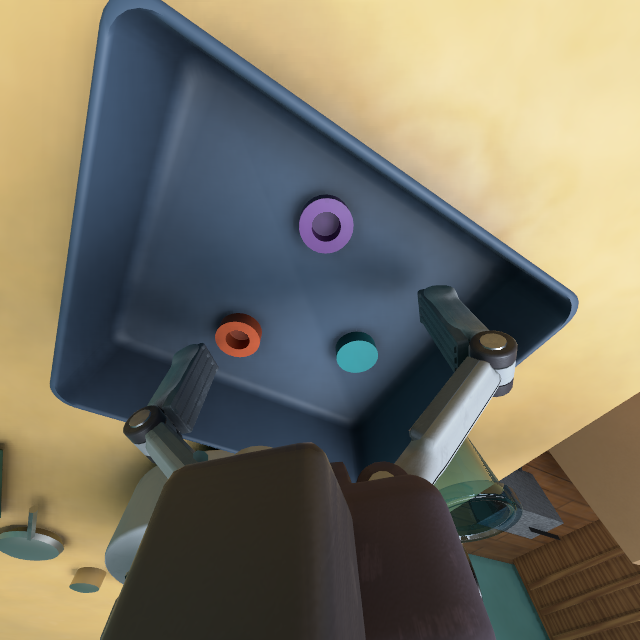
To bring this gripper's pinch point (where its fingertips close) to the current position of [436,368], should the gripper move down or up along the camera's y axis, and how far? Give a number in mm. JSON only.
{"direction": "down", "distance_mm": 21}

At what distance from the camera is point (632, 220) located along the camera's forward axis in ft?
0.459

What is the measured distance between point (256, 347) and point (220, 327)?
20mm

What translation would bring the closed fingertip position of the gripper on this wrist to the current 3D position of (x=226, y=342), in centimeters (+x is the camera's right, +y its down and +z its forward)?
(-4.3, 0.7, 2.0)

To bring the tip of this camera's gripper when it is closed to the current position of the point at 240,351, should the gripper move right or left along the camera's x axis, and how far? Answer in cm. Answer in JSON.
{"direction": "left", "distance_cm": 3.7}

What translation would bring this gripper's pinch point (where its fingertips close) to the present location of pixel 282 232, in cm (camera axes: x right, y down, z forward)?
(-1.2, -4.2, 0.0)

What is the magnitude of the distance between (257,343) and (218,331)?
0.065ft

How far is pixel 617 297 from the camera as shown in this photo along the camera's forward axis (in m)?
0.163

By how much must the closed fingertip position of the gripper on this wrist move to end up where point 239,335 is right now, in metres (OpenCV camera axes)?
(-0.039, 0.004, 0.028)

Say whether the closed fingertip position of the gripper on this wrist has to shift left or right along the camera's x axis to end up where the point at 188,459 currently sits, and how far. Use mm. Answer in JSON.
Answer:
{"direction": "left", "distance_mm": 31}

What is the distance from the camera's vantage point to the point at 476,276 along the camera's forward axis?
14.4 centimetres

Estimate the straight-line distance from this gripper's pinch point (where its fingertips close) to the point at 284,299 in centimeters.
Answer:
2.7

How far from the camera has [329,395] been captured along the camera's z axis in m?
0.185

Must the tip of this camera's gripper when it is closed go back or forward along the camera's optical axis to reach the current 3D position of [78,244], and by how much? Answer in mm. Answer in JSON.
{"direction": "back", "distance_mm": 41}

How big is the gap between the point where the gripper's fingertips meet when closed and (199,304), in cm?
6.0

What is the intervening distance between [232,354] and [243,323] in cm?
2.1

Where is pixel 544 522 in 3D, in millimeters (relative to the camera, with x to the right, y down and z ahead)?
(1230, 1109, 1629)

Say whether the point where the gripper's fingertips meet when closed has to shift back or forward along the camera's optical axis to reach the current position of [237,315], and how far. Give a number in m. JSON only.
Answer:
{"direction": "forward", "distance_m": 0.018}

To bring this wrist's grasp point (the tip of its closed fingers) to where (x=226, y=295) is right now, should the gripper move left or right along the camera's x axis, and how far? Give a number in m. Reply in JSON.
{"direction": "left", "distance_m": 0.042}

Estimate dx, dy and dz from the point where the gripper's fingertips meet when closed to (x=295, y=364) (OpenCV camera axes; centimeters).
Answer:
(-1.0, 2.1, 4.1)
